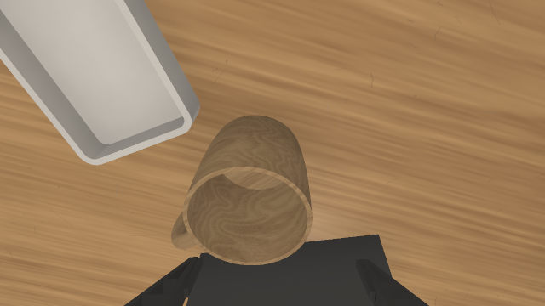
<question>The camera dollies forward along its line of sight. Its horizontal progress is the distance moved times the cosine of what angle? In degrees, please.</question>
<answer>59</answer>
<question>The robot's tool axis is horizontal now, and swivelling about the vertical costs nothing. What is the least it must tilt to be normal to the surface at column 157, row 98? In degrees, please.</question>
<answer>90</answer>
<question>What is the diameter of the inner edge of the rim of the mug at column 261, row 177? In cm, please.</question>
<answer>6.6</answer>
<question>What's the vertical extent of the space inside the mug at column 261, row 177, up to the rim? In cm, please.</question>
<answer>6.7</answer>
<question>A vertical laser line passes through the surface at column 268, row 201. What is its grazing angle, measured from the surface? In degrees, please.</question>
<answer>6</answer>
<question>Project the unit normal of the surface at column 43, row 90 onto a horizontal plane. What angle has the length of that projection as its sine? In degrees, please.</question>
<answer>90</answer>
